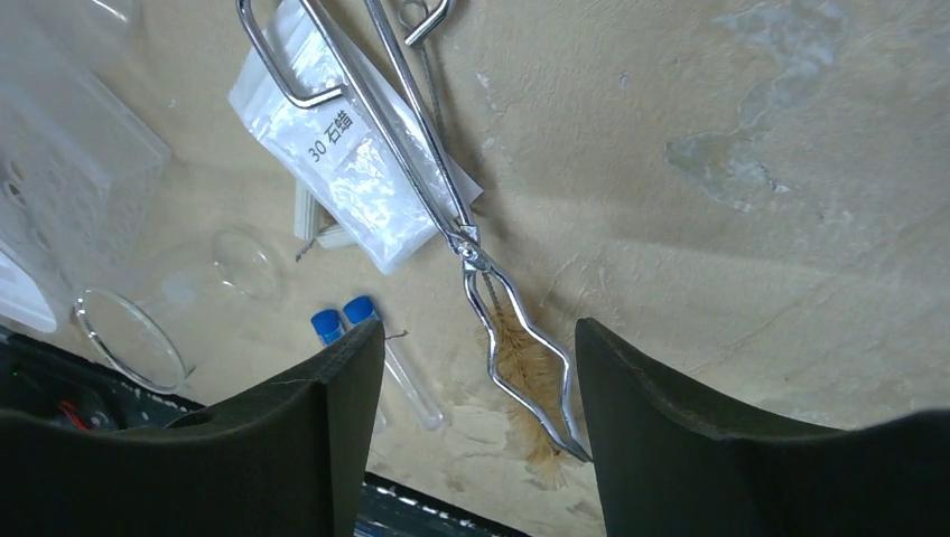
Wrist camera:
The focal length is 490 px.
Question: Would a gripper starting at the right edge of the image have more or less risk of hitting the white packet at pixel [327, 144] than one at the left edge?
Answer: less

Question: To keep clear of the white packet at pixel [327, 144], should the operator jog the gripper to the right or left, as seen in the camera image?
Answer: right

